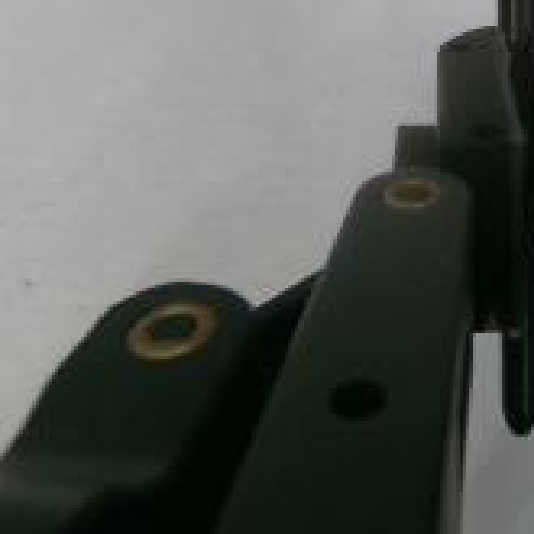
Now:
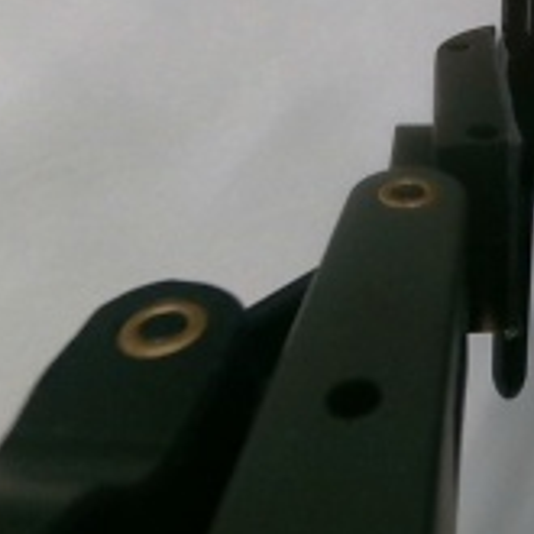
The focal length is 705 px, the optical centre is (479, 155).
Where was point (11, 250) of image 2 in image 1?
out of view
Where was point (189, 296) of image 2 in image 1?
on the gripper
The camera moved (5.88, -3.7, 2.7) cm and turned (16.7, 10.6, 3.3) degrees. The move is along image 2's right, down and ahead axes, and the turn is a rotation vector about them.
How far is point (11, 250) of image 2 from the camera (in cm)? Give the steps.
In image 1: out of view, so can't triangulate
Estimated depth ≈ 16.4 cm
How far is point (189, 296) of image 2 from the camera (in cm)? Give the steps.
In image 1: it moves with the camera, so can't triangulate
Estimated depth ≈ 6.8 cm
